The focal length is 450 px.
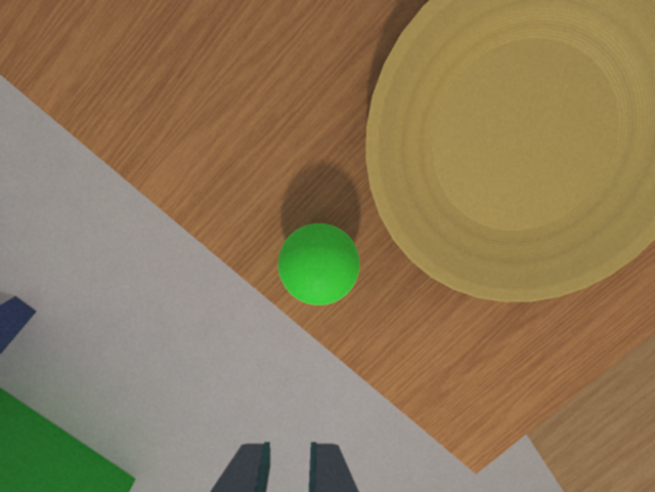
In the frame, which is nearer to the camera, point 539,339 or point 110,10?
point 110,10

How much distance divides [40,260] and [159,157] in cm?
110.1

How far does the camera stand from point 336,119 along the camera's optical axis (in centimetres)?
31.1

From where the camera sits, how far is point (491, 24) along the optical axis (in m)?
0.287

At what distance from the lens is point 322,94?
30.6cm

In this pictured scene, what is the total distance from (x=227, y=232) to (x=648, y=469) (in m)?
0.642

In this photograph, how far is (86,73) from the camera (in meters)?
0.299

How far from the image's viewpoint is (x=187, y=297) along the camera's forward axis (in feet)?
4.061

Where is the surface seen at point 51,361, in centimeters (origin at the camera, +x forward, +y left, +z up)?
(128.4, 79.3, -33.1)

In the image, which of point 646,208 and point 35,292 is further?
point 35,292

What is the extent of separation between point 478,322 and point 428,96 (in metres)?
0.179

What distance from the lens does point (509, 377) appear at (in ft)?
1.224

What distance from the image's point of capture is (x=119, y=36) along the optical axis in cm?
29.3

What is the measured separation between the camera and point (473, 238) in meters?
0.330

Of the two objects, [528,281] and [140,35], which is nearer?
[140,35]

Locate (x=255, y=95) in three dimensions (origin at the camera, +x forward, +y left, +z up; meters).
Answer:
(0.305, 0.049, 0.102)

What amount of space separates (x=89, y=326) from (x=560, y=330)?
1249 mm
